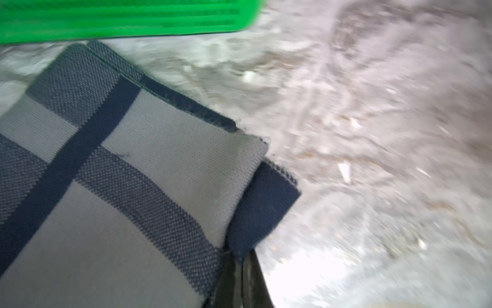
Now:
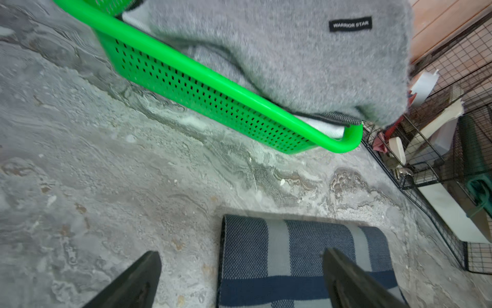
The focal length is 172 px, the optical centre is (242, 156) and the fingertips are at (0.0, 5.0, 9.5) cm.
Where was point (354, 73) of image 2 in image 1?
out of view
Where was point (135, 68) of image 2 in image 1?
out of view
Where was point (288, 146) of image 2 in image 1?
[229, 10]
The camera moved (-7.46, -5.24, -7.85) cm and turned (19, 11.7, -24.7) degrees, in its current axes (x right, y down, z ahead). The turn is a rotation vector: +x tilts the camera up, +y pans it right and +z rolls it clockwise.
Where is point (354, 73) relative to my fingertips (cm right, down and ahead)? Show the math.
Match in image 1: out of view, so can't triangulate
Depth by eye ~ 19.6 cm
Right of the camera ~ 12.7 cm
Down from the camera ~ -8.9 cm
From the fingertips = (right, down, depth) - fingertips = (12.7, -8.9, 19.6) - (0.0, 5.0, 9.5) = (12.7, -13.9, 10.1) cm
Is that point where the fingertips would close? no
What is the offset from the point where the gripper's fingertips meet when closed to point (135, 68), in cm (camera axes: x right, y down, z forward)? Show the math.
Match in image 1: out of view, so can't triangulate
Depth by eye ~ 19.2 cm
Right of the camera ~ -11.9 cm
Down from the camera ~ -9.3 cm
From the fingertips = (right, down, depth) - fingertips = (-11.9, -9.3, 19.2) - (0.0, 5.0, 9.5) = (-11.9, -14.3, 9.7) cm
Is that point where the fingertips would close? no
